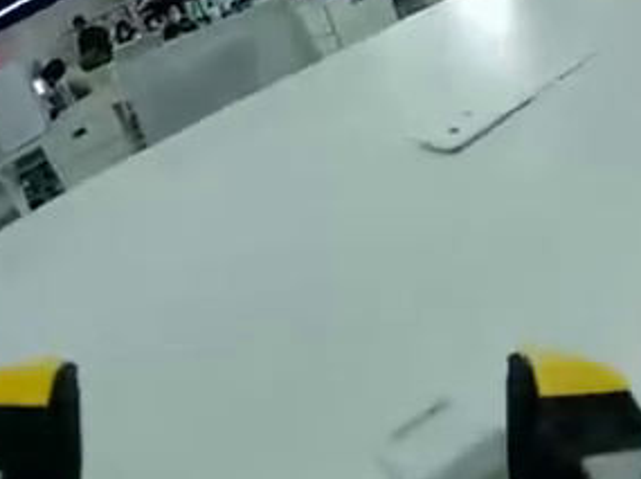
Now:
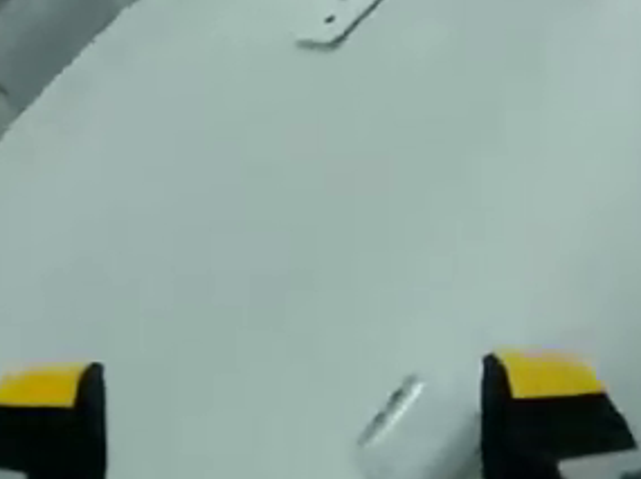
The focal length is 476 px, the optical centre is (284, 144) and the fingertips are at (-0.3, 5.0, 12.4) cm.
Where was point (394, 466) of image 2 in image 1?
[414, 470]
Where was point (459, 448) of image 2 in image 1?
[484, 457]
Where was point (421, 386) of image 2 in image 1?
[450, 408]
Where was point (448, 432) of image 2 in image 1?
[472, 443]
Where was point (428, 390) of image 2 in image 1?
[457, 411]
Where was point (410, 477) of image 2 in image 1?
out of view
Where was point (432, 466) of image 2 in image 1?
[453, 470]
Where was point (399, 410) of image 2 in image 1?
[426, 424]
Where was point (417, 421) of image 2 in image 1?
[441, 435]
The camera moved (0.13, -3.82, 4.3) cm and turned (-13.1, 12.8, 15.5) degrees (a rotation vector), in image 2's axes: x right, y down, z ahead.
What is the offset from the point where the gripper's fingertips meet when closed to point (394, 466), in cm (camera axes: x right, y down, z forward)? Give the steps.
In image 1: (414, 470)
Lens distortion: significant, but it mostly cancels in the depth
Without the rotation = (414, 470) rotated by (13.1, -12.8, -15.5) degrees = (354, 295)
Disparity in y = 295 - 466 = -171 px
Pixels from centre = 295 - 144 = 151 px
Depth = (focal length * move down - pixels from centre * move ahead) / disparity = (476 * (-3.82) - 151 * 4.3) / (-171) = (-1818.32 - 649.3) / (-171) = -2467.62 / (-171) = 14.4 cm
Right of the camera ~ 4.1 cm
Down from the camera ~ 12.0 cm
Offset = (right, down, depth) - fingertips = (4.1, 12.0, 14.4) - (-0.3, 5.0, 12.4) = (4.4, 7.0, 2.0) cm
Between the fingers? no
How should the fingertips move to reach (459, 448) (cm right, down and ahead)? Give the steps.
In image 1: (484, 457)
Lens distortion: significant, but it mostly cancels in the depth
Without the rotation = (484, 457) rotated by (13.1, -12.8, -15.5) degrees = (405, 265)
Disparity in y = 265 - 448 = -183 px
Pixels from centre = 265 - 144 = 121 px
Depth = (focal length * move down - pixels from centre * move ahead) / disparity = (476 * (-3.82) - 121 * 4.3) / (-183) = (-1818.32 - 520.3) / (-183) = -2338.62 / (-183) = 12.8 cm
Right of the camera ~ 5.9 cm
Down from the camera ~ 10.2 cm
Offset = (right, down, depth) - fingertips = (5.9, 10.2, 12.8) - (-0.3, 5.0, 12.4) = (6.2, 5.2, 0.4) cm
Between the fingers? no
